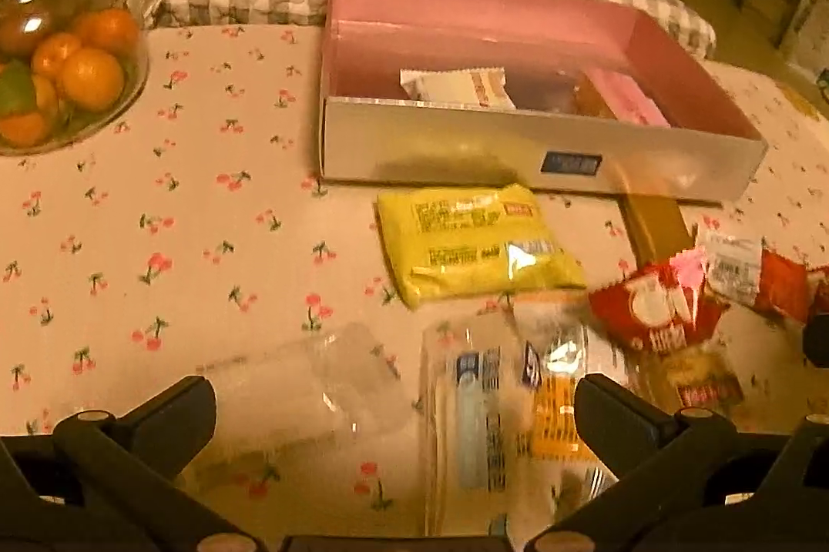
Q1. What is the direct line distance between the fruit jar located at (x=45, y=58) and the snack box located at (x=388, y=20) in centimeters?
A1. 25.0 centimetres

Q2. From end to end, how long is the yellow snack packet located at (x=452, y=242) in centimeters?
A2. 7.6 centimetres

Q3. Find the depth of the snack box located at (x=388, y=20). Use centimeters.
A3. 41.4 centimetres

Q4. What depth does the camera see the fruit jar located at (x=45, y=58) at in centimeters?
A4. 27.7 centimetres

